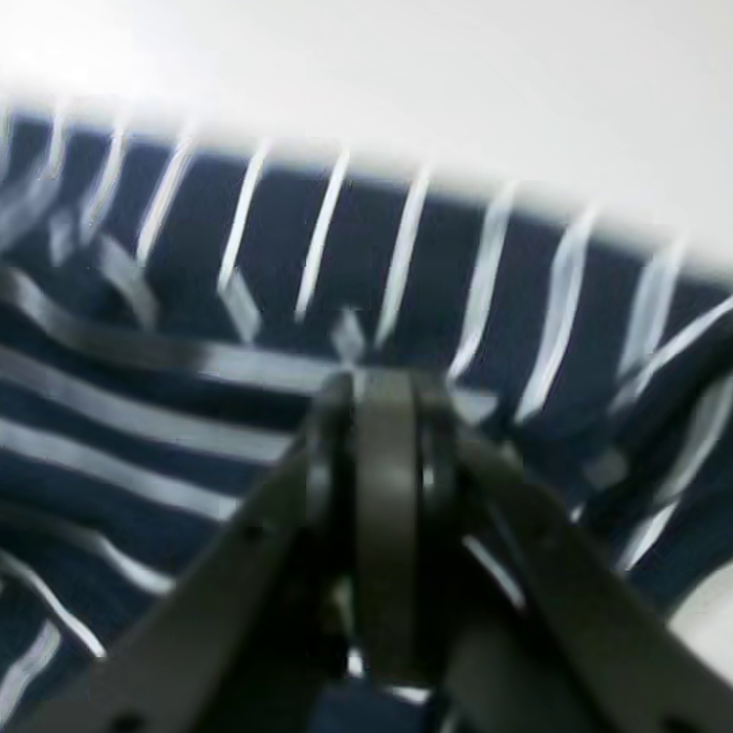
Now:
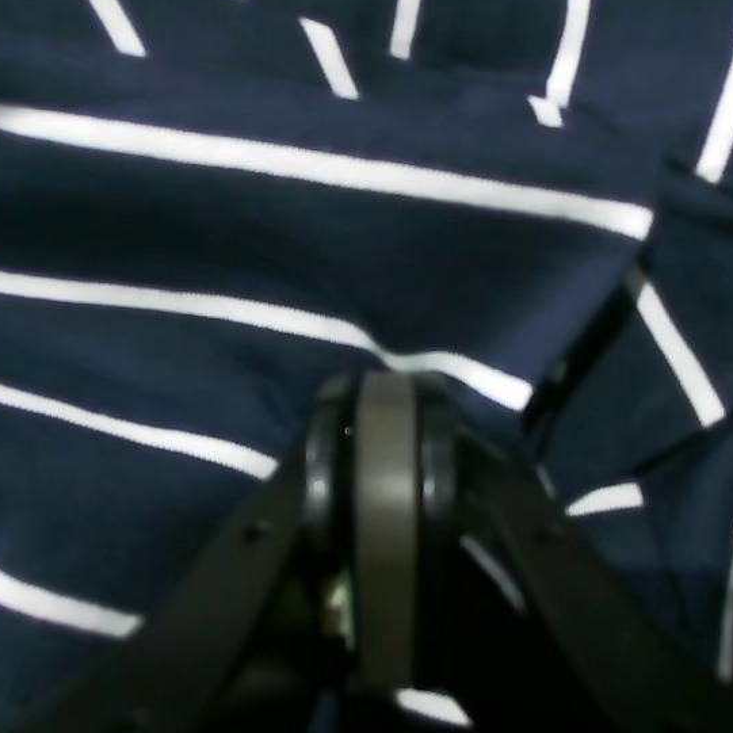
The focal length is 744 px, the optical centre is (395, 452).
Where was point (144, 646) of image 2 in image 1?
on the gripper
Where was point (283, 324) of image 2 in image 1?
hidden
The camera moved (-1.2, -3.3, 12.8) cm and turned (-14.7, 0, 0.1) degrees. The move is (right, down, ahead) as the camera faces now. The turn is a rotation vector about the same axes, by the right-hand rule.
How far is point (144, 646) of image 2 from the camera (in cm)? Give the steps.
Match in image 1: it moves with the camera, so can't triangulate
Depth ~ 6.8 cm
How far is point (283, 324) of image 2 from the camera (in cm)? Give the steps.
Match in image 1: hidden, so can't triangulate
Depth ~ 12.2 cm
